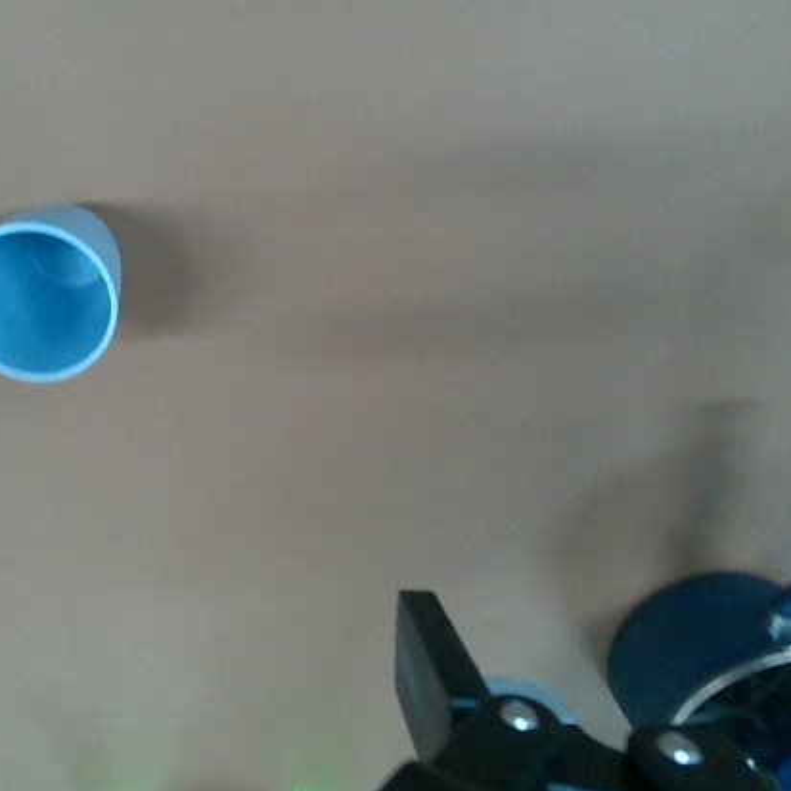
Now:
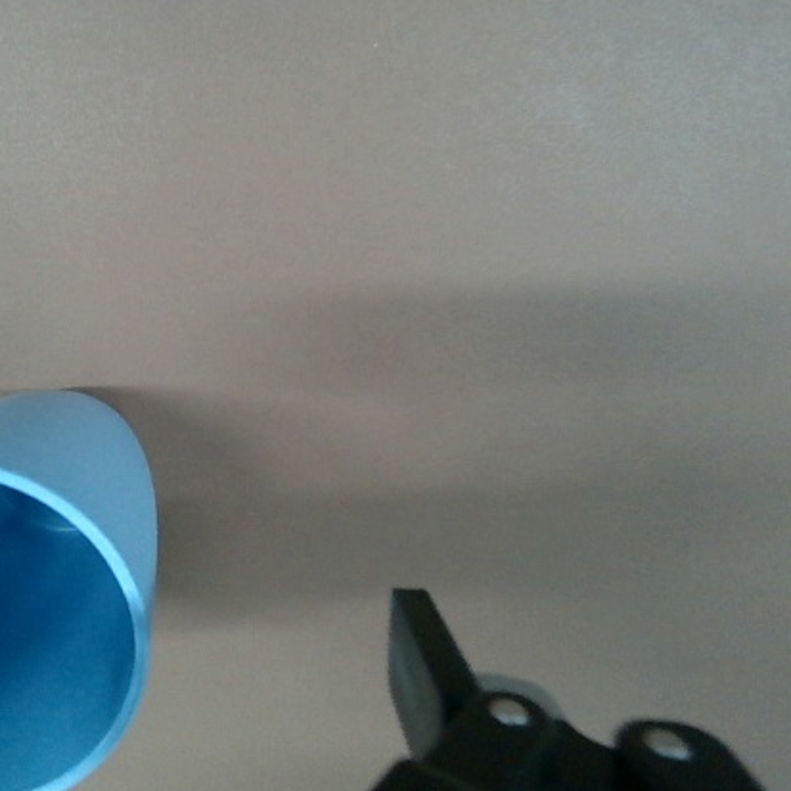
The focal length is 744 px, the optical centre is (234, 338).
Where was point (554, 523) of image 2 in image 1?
[349, 265]
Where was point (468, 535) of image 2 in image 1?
[301, 274]
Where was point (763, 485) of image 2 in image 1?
[464, 237]
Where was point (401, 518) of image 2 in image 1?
[262, 266]
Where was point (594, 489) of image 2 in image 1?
[370, 244]
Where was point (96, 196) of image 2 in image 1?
[76, 92]
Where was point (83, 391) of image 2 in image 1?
[84, 206]
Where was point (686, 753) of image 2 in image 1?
on the gripper
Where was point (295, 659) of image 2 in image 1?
[211, 351]
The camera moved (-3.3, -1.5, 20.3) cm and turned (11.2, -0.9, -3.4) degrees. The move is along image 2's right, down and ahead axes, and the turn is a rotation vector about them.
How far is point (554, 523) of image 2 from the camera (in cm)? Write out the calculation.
In image 1: (349, 265)
Lens distortion: small
With the camera's turn undone = (349, 265) rotated by (-11.2, 0.9, 3.4) degrees = (361, 418)
Shift in x = 361 − 554 = -193 px
Pixels from centre = 361 − 234 = 127 px
Depth = (focal length × move right − pixels from centre × move ahead) ÷ shift = (744 × (-3.3) − 127 × 20.3) ÷ (-193) = (-2455.2 − 2578.1) ÷ (-193) = -5033.3 ÷ (-193) = 26.1 cm
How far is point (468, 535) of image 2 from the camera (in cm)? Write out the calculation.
In image 1: (301, 274)
Lens distortion: small
With the camera's turn undone = (301, 274) rotated by (-11.2, 0.9, 3.4) degrees = (312, 424)
Shift in x = 312 − 468 = -156 px
Pixels from centre = 312 − 234 = 78 px
Depth = (focal length × move right − pixels from centre × move ahead) ÷ shift = (744 × (-3.3) − 78 × 20.3) ÷ (-156) = (-2455.2 − 1583.4) ÷ (-156) = -4038.6 ÷ (-156) = 25.9 cm
